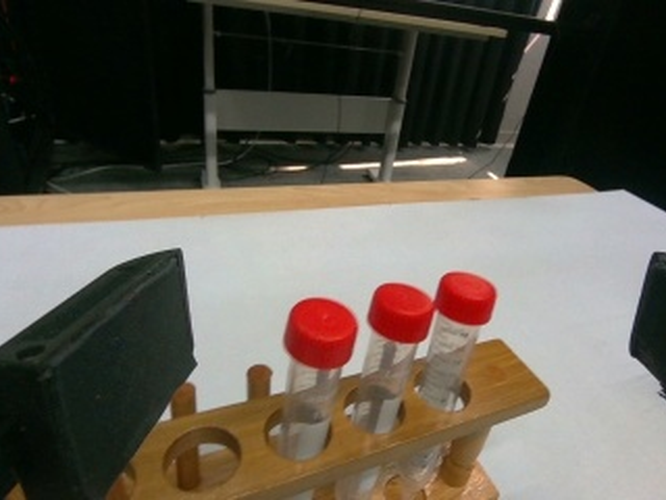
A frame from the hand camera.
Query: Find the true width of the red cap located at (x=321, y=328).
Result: The true width of the red cap located at (x=321, y=328) is 1.9 cm.
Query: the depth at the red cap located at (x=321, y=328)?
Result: Along the camera's viewing axis, the red cap located at (x=321, y=328) is 12.8 cm out.
